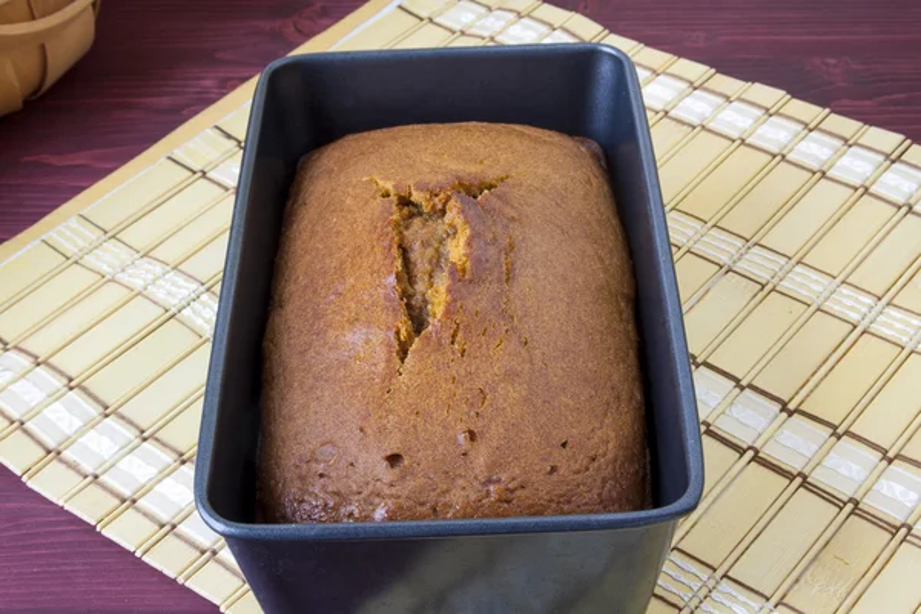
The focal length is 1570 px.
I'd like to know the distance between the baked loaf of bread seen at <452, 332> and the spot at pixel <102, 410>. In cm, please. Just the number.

18.2

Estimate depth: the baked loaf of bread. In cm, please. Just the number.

56.8

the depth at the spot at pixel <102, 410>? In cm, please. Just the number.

66.6

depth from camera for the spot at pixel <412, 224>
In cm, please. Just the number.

60.6

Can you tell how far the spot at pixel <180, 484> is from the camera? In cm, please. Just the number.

64.2

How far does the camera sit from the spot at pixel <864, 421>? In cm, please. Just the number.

65.2

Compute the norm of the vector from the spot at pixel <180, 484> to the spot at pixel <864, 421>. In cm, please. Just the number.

28.4

